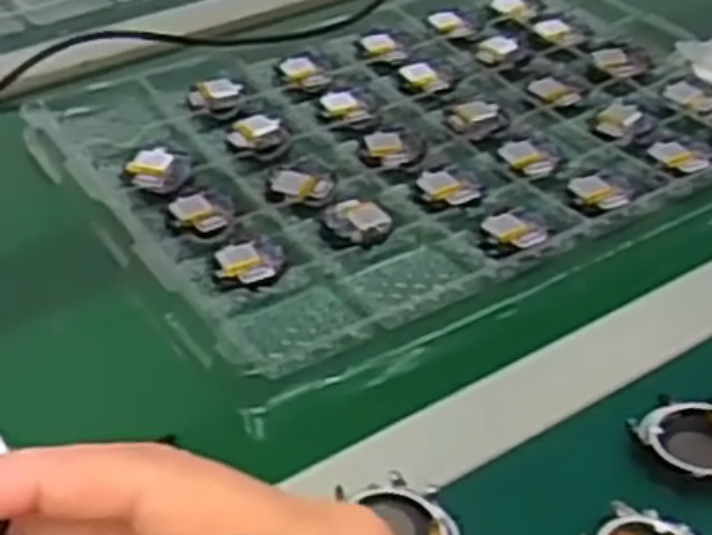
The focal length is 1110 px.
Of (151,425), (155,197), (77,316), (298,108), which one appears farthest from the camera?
(298,108)

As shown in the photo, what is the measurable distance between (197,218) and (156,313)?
0.086 m

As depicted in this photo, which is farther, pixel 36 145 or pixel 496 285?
pixel 36 145

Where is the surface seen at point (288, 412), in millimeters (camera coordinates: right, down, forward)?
(-34, 72, 554)

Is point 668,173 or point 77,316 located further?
point 668,173

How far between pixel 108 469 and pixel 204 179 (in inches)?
18.72

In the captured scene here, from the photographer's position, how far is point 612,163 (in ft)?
2.227

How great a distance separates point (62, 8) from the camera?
84.3 centimetres

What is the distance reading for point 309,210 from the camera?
64.3 centimetres

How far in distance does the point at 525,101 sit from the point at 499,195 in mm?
112

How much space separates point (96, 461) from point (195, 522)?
0.021 meters

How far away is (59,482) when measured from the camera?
0.653 ft

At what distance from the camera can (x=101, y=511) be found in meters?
0.199

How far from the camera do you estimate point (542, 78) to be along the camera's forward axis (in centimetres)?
76.2

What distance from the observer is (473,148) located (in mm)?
698

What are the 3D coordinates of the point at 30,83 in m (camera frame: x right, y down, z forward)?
(-0.222, -0.125, 0.757)

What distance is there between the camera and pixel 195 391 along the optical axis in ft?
1.741

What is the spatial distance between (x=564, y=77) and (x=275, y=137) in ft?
0.695

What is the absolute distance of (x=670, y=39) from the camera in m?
0.796

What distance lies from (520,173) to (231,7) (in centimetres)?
28.8

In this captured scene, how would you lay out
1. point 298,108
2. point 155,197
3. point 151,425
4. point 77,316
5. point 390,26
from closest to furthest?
1. point 151,425
2. point 77,316
3. point 155,197
4. point 298,108
5. point 390,26

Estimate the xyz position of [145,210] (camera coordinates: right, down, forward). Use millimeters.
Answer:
(-121, -33, 638)

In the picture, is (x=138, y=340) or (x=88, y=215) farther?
(x=88, y=215)
